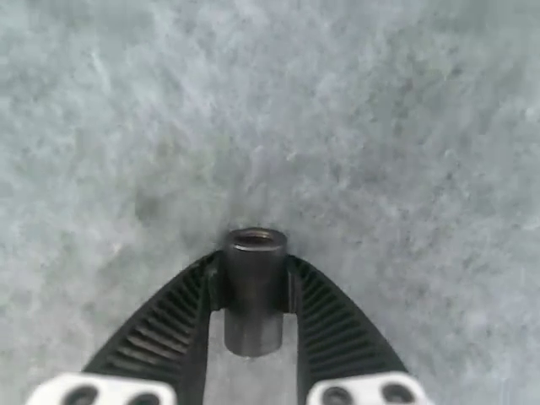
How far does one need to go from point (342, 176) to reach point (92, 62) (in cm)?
7.8

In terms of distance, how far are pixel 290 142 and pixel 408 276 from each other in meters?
0.061

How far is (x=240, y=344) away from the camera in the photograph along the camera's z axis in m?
0.119

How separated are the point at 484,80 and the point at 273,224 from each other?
76 mm

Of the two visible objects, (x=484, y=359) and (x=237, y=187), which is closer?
(x=237, y=187)

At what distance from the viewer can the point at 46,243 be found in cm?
11.8

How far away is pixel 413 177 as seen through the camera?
0.119 meters

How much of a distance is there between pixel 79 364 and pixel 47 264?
0.038 meters

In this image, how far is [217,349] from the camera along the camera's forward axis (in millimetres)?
132

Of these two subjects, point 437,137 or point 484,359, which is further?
point 484,359

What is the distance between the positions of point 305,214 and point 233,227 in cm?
2.3

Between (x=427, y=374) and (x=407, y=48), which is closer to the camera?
(x=407, y=48)

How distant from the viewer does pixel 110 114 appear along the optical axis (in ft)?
0.356

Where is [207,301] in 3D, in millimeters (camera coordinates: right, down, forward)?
(-20, 28, 107)

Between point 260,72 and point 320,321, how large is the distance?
7.0cm

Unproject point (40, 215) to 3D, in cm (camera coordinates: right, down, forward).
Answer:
(-7.2, 0.4, 11.6)

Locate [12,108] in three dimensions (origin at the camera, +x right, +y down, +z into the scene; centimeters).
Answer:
(-7.5, -2.7, 10.7)

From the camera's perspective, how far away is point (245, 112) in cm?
11.0

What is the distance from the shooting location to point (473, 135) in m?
0.117

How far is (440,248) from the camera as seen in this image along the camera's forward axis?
0.127 m

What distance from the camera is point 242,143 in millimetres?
113
